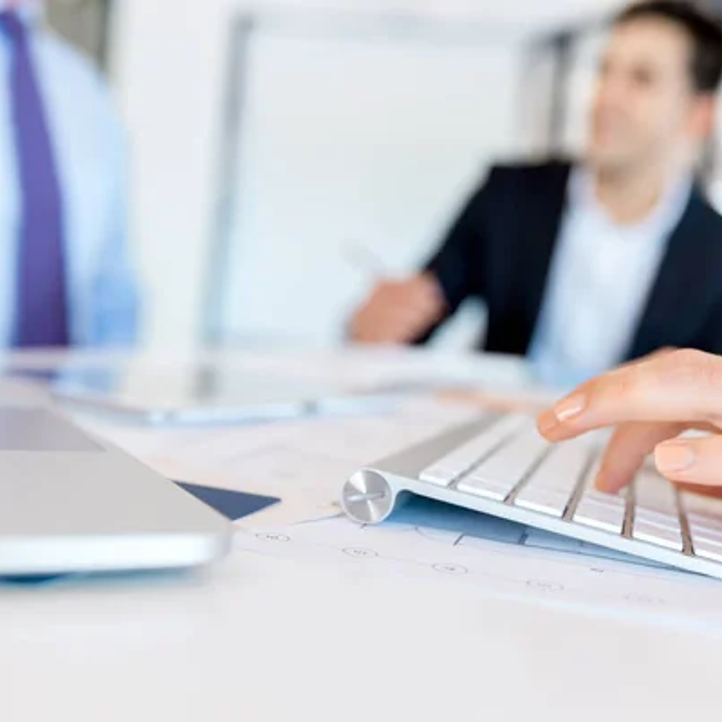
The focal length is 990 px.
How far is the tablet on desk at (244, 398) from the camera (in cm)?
81.5
